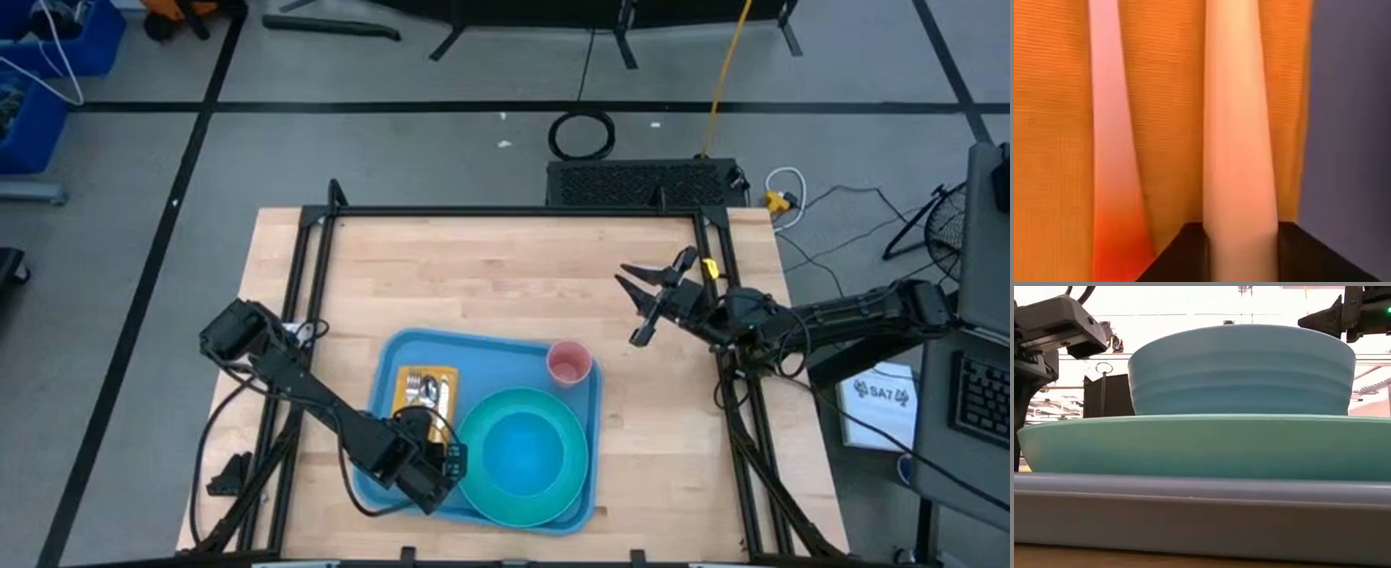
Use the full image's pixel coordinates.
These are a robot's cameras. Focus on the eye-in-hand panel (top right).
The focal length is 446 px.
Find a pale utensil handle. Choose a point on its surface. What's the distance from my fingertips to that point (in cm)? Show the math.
Where the fingertips would meet: at (1235, 238), depth ≈ 11.0 cm
Pale utensil handle: at (1239, 115), depth ≈ 9.5 cm
Ahead = object depth - fingertip depth = 9.5 - 11.0 = -1.5 cm
Right of the fingertips ≈ 0.0 cm
Down from the fingertips ≈ -2.9 cm
Distance = √(ahead² + right² + down²) = √((-1.5)² + 0.0² + (-2.9)²) = 3.3 cm
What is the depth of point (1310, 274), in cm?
7.7
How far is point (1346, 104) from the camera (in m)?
0.118
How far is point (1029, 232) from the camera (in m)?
0.103
